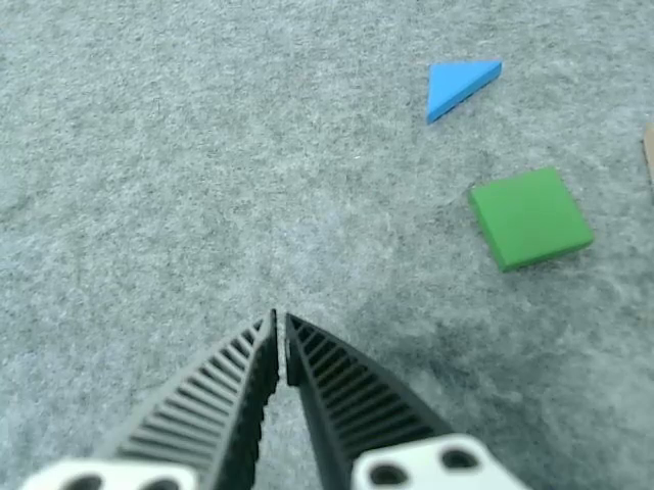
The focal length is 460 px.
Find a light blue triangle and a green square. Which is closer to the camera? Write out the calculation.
Light blue triangle: pixel (455, 82), depth ≈ 22.8 cm
Green square: pixel (527, 213), depth ≈ 18.4 cm
Compare the depths: 18.4 < 22.8
Answer: green square
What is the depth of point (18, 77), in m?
0.32
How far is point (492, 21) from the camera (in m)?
0.26
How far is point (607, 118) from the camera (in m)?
0.21
